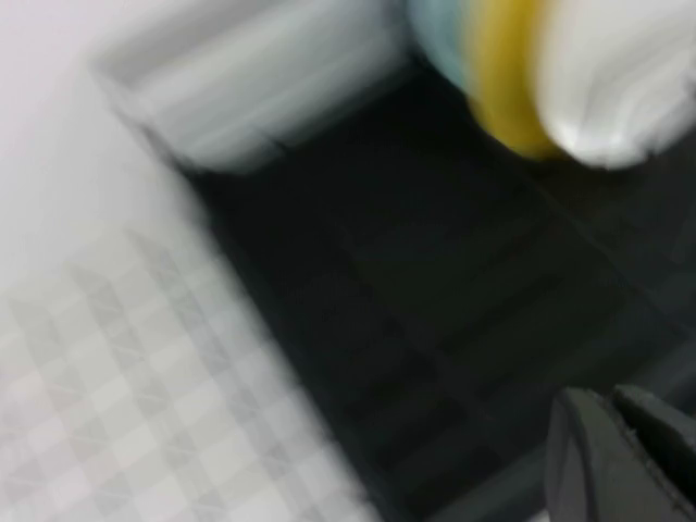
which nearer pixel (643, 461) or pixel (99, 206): pixel (643, 461)
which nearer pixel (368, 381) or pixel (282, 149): pixel (368, 381)
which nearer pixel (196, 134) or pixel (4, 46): pixel (4, 46)
